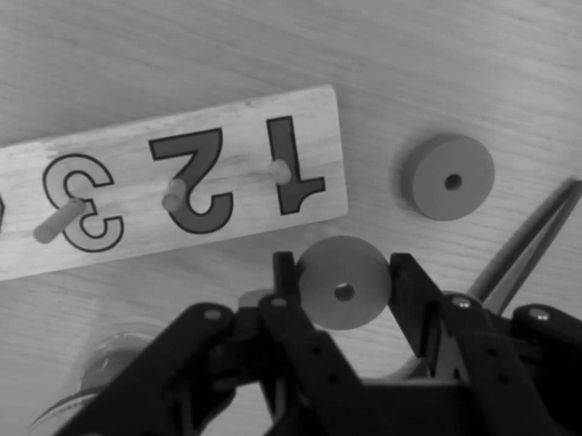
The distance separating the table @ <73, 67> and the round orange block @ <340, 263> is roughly 12.4 cm.
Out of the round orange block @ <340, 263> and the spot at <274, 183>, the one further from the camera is the spot at <274, 183>.
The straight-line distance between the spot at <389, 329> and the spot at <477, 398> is 14.2 cm.
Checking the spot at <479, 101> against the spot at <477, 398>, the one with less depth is the spot at <477, 398>.
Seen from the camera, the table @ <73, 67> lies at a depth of 16.4 cm.
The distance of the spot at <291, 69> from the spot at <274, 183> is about 4.5 cm.
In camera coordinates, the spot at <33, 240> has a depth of 17.9 cm.
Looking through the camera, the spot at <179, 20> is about 16.2 cm away.
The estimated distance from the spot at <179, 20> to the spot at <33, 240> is 10.7 cm.
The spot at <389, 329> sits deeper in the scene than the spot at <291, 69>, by 5.1 cm.
